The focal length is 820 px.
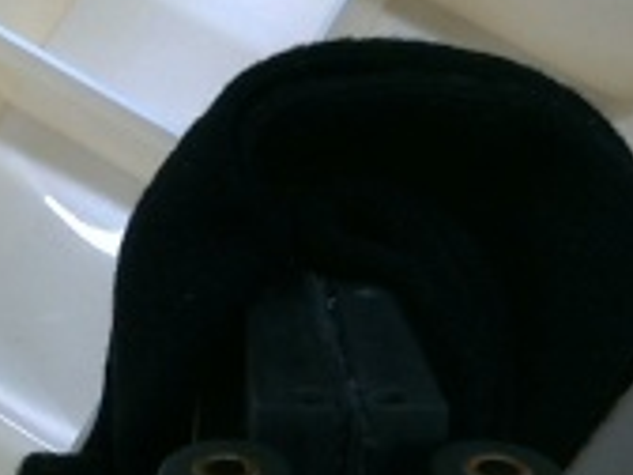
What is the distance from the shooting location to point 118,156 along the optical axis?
15.8 centimetres

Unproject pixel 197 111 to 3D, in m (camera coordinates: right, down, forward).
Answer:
(-0.025, -0.026, 0.168)

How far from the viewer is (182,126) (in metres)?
0.167

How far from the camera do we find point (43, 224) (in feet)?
0.531

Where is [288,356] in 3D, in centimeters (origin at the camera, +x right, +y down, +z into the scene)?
(-0.3, 1.2, 8.4)

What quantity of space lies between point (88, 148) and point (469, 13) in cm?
8.2

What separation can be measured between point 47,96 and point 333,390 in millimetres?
87

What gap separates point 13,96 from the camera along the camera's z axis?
156mm

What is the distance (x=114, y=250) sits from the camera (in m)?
0.162

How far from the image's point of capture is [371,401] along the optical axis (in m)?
0.077

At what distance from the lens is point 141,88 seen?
16.8 cm

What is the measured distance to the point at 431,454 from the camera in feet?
0.255

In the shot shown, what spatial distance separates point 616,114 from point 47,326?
0.122 metres
